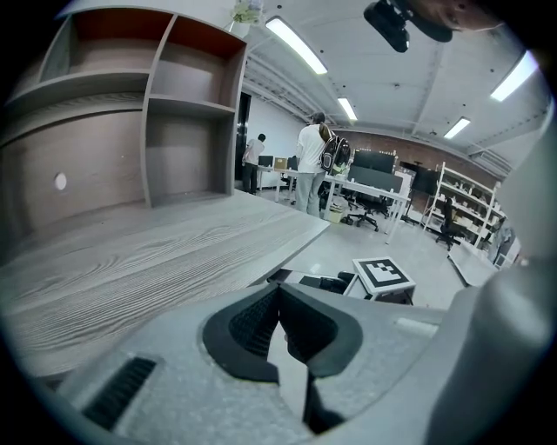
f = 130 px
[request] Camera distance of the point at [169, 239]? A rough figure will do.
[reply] Approx. 16cm
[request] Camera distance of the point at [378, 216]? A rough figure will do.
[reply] Approx. 303cm
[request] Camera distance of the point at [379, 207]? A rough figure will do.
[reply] Approx. 219cm
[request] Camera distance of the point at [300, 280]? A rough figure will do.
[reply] Approx. 16cm
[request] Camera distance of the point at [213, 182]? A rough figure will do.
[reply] Approx. 46cm
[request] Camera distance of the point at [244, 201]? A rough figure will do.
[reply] Approx. 38cm
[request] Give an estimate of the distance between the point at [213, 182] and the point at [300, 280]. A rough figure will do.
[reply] Approx. 47cm
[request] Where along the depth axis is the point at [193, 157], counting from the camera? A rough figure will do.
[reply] Approx. 39cm
